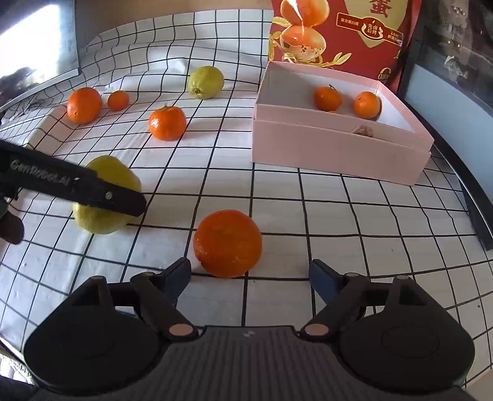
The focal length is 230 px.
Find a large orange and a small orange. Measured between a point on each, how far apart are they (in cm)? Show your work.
Large orange: pixel (84, 103), depth ≈ 29.1 cm
Small orange: pixel (226, 238), depth ≈ 13.9 cm
Gap in the image plane ≈ 33.3 cm
Depth gap = 29.1 − 13.9 = 15.2 cm
Distance = √(gap in the image plane² + depth gap²) = √(33.3² + 15.2²) = 36.6 cm
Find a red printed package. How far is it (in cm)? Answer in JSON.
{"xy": [355, 36], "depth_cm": 26.4}
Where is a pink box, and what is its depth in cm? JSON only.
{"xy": [293, 134], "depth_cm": 20.8}
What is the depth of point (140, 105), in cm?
36.1
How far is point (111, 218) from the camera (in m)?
0.155
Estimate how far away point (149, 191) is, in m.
0.214
